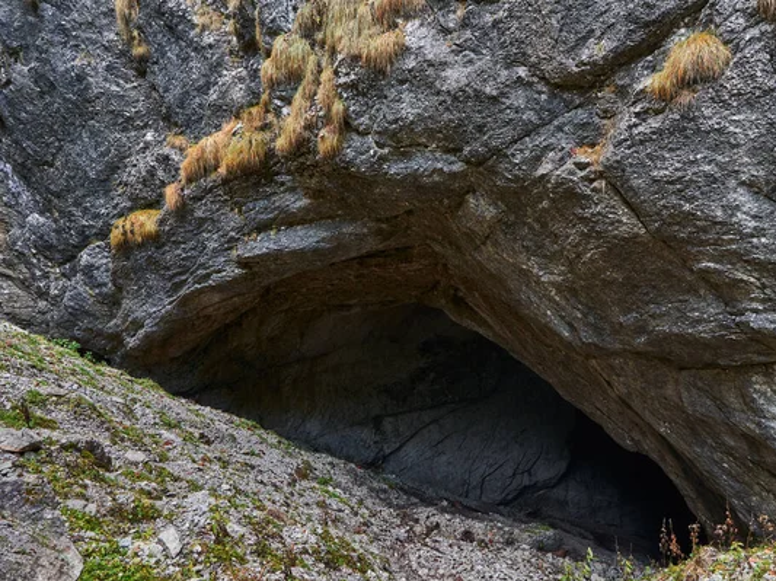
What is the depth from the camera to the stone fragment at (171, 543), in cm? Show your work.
Edge pixels: (162, 528), (179, 553)
Actual size parallel to the image plane ~ 26.9 cm
Size in pixels = sqrt((179 - 162)**2 + (553 - 528)**2) = 30 px
Focal length ~ 630 px
Distance from the camera = focal length * actual size / size in pixels = 630 * 26.9 / 30 = 564.9 cm
